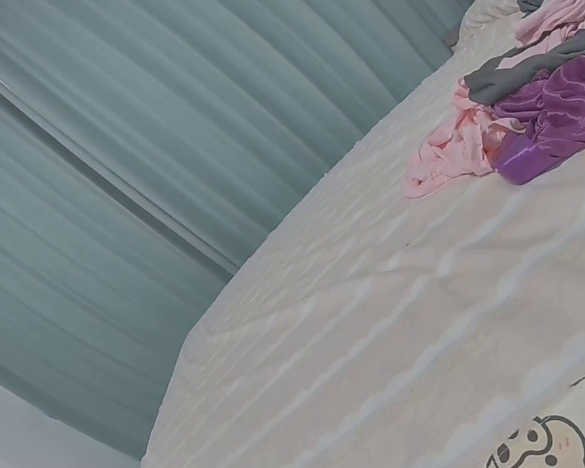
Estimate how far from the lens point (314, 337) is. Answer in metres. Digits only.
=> 0.400
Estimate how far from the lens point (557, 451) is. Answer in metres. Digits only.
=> 0.083
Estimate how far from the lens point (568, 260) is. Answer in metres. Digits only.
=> 0.177
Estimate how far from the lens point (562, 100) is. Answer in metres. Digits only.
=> 0.258
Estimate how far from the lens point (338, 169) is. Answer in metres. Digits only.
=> 1.096
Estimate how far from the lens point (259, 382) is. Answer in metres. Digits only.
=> 0.449
